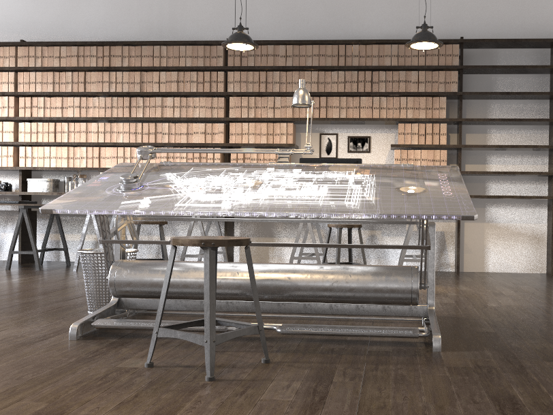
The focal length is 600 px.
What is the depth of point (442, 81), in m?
6.332
